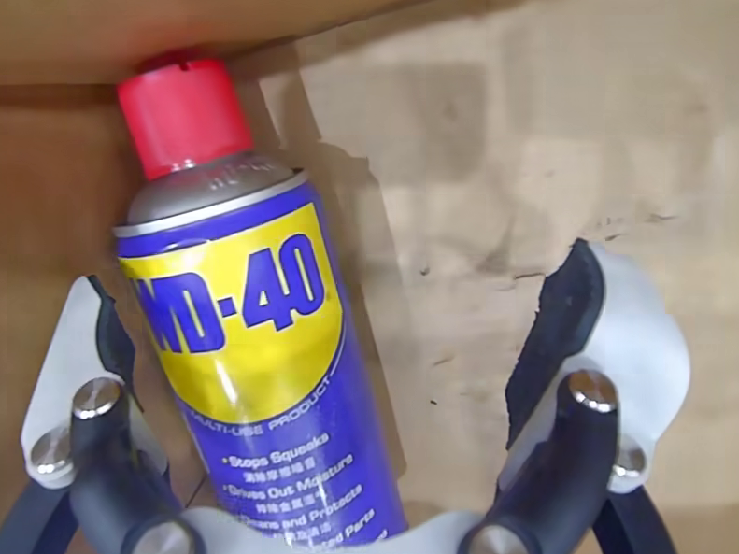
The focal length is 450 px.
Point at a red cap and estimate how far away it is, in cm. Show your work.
Location: (181, 109)
Endpoints: (130, 130), (236, 99)
Span in the image = √((236 − 130)² + (130 − 99)²) = 110 px
Real span ≈ 3.0 cm
Distance = focal length × real span / span in the image = 450 × 3.0 / 110 = 12.3 cm
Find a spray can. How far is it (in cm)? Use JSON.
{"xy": [222, 243], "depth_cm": 11.2}
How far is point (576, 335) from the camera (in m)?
0.083
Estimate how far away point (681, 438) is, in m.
0.165
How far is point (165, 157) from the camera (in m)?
0.121
